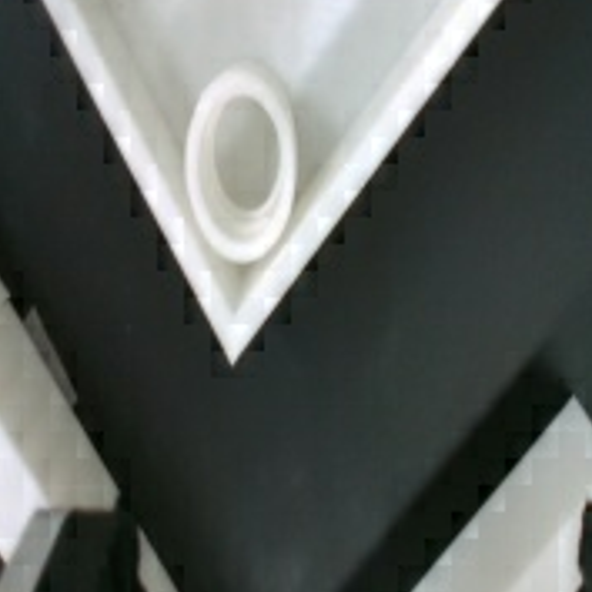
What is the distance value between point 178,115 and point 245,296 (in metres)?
0.046

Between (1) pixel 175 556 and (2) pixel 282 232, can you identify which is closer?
(2) pixel 282 232

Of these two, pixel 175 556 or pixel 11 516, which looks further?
pixel 175 556

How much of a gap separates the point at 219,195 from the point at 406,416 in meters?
0.087

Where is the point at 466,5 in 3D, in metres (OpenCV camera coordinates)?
(0.048, -0.046, 0.145)

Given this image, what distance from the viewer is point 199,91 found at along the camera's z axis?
0.591ft

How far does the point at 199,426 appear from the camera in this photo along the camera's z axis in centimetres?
20.5

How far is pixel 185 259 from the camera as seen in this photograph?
15.8 centimetres

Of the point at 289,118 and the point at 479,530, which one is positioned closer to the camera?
the point at 289,118

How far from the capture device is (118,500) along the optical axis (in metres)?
0.208

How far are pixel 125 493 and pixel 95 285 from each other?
0.156 ft

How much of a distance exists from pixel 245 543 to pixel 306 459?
0.031 m

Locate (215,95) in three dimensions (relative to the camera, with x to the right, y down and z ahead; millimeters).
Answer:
(-23, -33, 153)

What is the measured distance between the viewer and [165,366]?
200 millimetres

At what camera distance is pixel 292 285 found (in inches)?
7.67

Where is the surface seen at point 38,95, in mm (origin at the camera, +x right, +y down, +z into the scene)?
(-87, -38, 182)

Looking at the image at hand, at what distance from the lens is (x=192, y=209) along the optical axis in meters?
0.168

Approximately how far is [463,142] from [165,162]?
0.335ft

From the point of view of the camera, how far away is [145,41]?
177mm

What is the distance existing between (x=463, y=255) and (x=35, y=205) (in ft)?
0.501

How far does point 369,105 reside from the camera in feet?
0.569

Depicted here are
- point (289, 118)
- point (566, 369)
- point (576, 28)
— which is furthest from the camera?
point (566, 369)

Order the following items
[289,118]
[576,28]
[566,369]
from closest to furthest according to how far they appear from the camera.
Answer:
[289,118] → [576,28] → [566,369]
